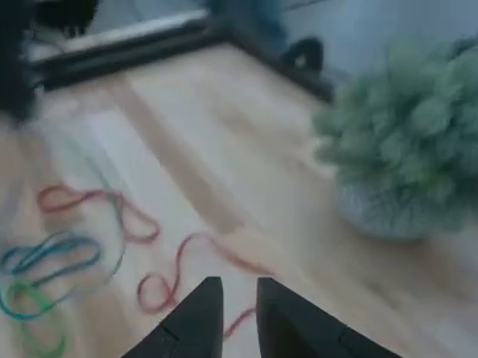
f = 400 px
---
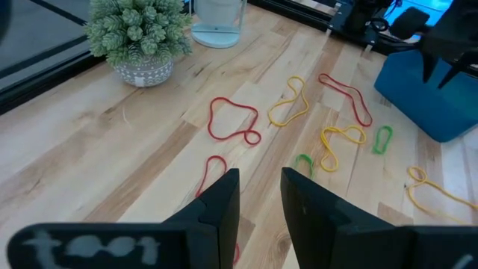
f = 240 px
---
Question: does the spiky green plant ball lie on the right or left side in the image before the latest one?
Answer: right

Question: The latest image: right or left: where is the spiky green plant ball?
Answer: left

